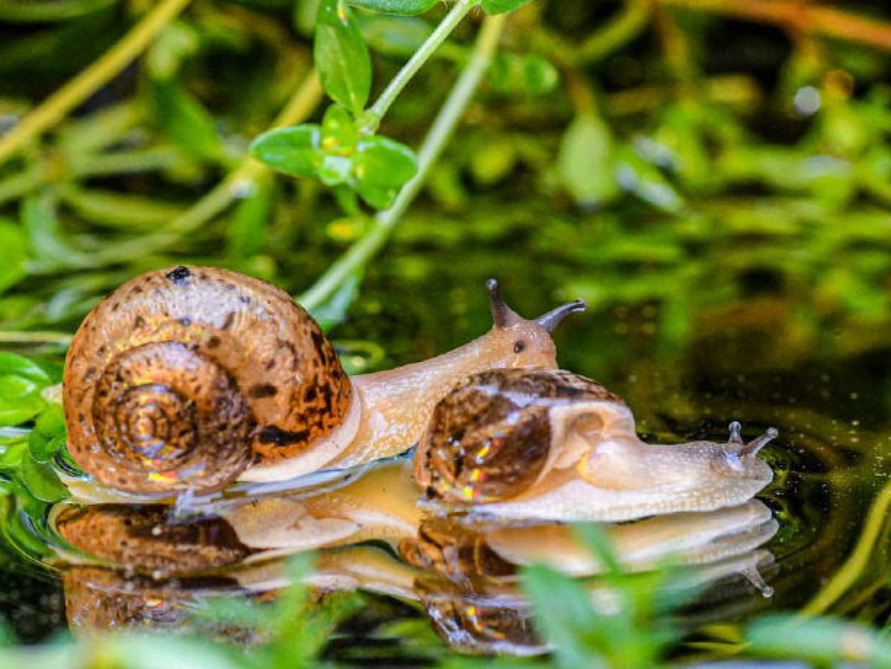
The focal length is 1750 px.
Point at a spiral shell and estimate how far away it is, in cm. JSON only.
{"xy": [198, 380], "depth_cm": 9.5}
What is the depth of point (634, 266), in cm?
13.7
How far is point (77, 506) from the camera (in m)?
0.09
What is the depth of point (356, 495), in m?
0.09
